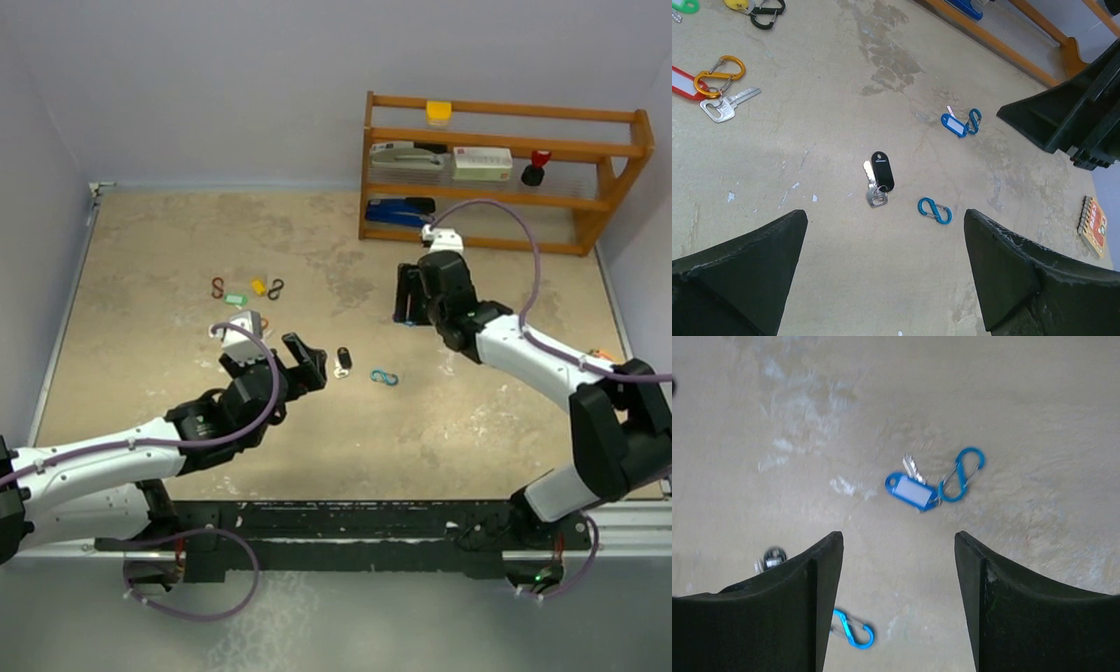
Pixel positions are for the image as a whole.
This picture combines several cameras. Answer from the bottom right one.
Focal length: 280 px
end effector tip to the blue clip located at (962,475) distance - 10.9 cm
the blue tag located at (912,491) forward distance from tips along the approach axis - 8.0 cm
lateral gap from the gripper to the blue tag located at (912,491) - Right 1.1 cm
